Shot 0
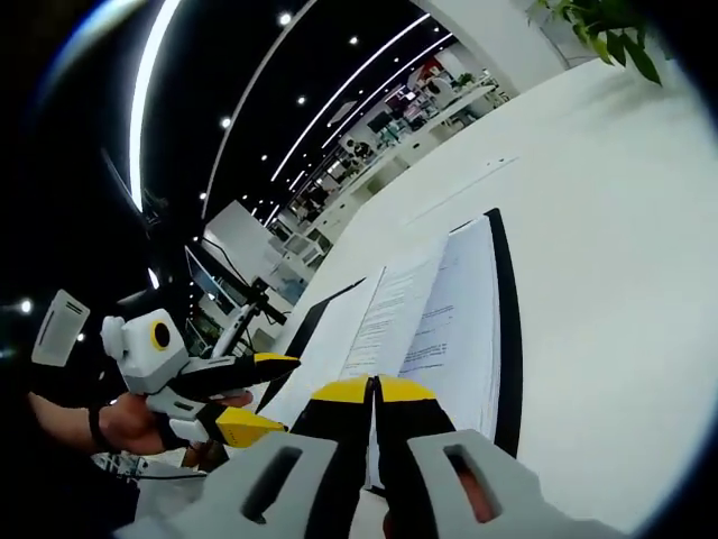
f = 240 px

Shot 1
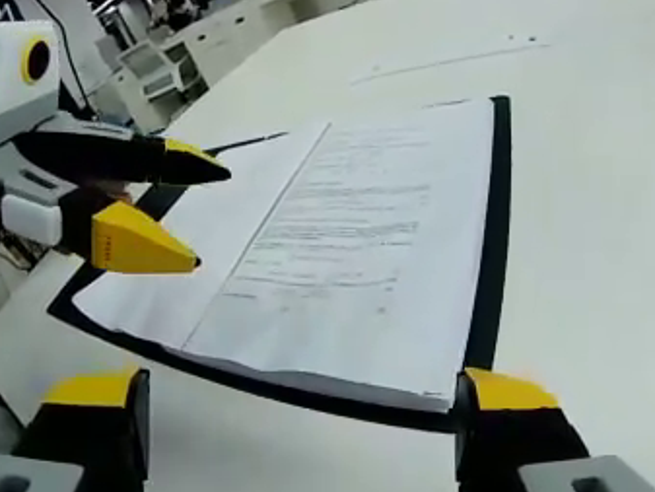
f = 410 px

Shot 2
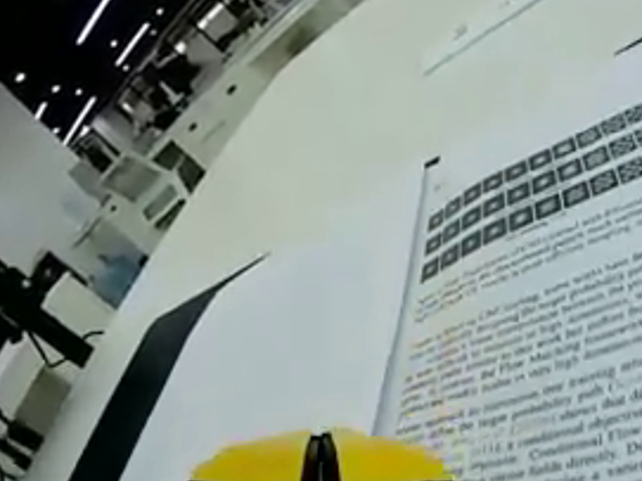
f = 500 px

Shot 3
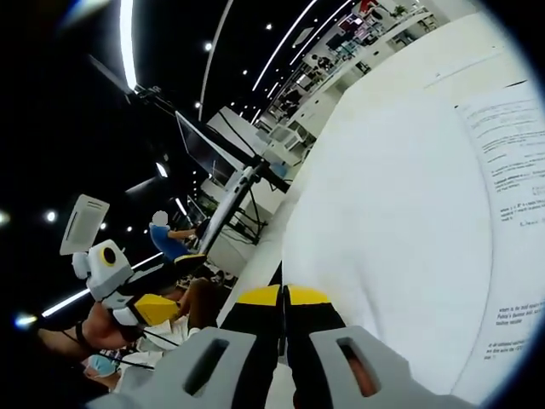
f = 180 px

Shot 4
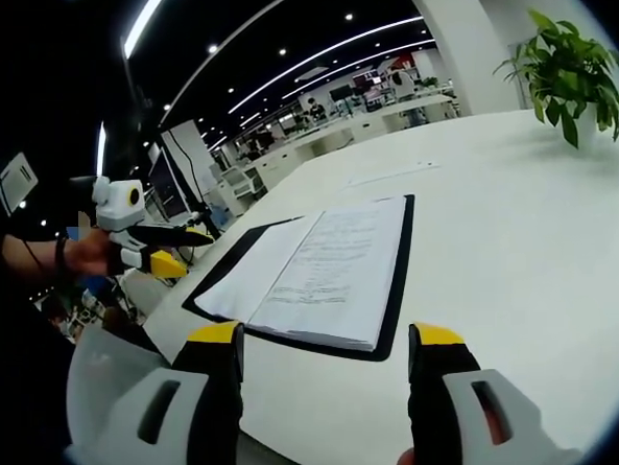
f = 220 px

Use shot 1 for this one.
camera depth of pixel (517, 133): 32 centimeters
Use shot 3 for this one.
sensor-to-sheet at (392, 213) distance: 16 centimeters
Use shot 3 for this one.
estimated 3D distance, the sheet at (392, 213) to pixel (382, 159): 11 centimeters
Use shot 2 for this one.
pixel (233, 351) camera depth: 26 centimeters
